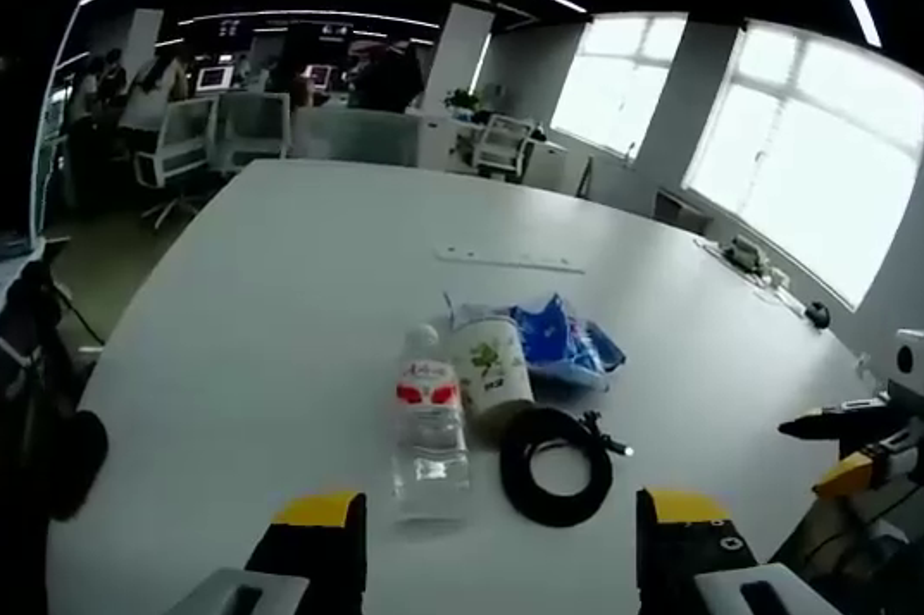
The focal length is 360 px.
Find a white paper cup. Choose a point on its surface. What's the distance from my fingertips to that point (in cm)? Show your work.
Where the fingertips would meet: pixel (494, 476), depth ≈ 12.4 cm
White paper cup: pixel (485, 347), depth ≈ 30.7 cm
Ahead = object depth − fingertip depth = 30.7 − 12.4 = 18.3 cm
Right of the fingertips ≈ -1.1 cm
Down from the fingertips ≈ -4.1 cm
Straight-line distance = √(ahead² + right² + down²) = √(18.3² + (-1.1)² + (-4.1)²) = 18.8 cm
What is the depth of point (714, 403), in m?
0.449
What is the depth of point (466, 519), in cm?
23.9
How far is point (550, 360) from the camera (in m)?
0.365
